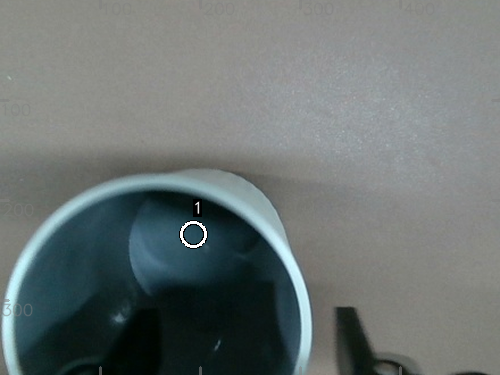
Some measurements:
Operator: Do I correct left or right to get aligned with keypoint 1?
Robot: Left
